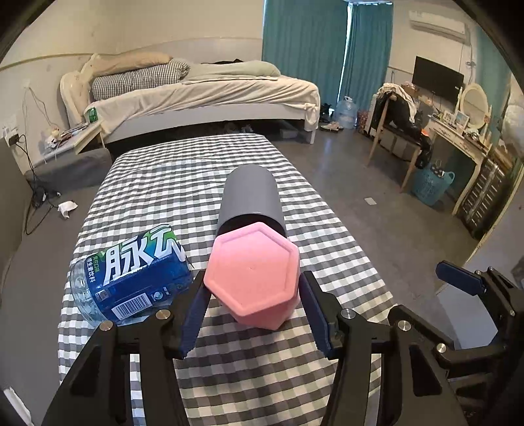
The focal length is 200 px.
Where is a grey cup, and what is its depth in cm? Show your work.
Position in the image: (251, 196)
Endpoints: (221, 199), (279, 200)
Size in pixels = √((279 − 221)² + (200 − 199)²) = 58 px
Physical size ≈ 6.2 cm
Depth = focal length × physical size / size in pixels = 200 × 6.2 / 58 = 21.4 cm
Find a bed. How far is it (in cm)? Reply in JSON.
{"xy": [203, 94], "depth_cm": 123.8}
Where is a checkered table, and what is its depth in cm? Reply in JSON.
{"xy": [184, 173], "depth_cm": 34.3}
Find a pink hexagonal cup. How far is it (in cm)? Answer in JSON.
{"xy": [253, 272], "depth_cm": 10.0}
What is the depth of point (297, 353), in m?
0.151
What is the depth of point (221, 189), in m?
0.315
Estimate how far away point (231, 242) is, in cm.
11.1
